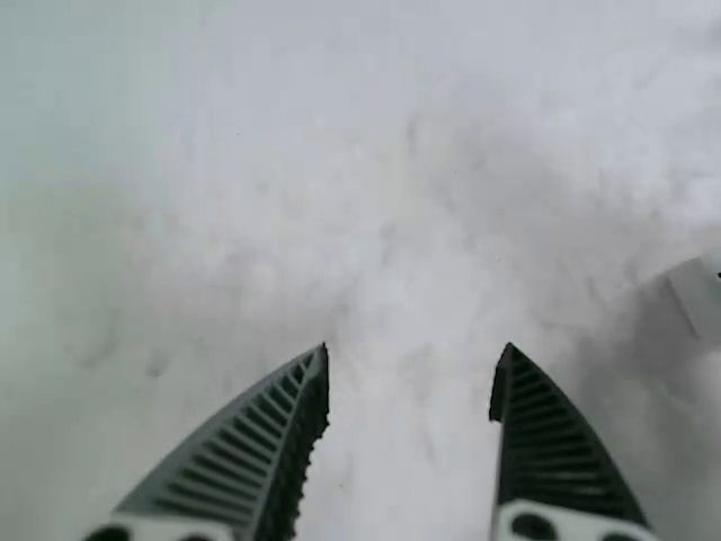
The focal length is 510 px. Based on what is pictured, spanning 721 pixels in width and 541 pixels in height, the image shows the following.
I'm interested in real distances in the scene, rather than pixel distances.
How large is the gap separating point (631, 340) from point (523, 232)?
0.050 meters

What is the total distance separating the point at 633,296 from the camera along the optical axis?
17.4 cm

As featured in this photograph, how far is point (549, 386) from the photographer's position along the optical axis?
109 mm

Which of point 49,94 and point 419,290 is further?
point 49,94

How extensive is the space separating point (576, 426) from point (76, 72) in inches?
8.77

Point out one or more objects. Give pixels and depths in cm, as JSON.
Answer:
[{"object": "desk", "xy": [339, 169], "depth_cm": 19.3}]

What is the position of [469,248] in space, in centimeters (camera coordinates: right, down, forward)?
(4.2, -0.6, 18.2)

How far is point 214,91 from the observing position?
205 millimetres

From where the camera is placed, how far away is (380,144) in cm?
19.4

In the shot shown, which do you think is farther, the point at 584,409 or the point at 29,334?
the point at 29,334

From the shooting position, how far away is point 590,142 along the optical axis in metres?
0.187

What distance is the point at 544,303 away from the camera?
0.579ft

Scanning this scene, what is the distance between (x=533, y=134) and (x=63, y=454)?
0.203 meters

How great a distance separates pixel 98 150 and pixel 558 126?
17.7 centimetres

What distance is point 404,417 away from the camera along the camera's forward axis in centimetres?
17.2

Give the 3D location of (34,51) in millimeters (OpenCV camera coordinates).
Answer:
(-133, -90, 217)

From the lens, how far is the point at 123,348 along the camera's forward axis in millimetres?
186

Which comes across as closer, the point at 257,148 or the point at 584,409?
the point at 584,409
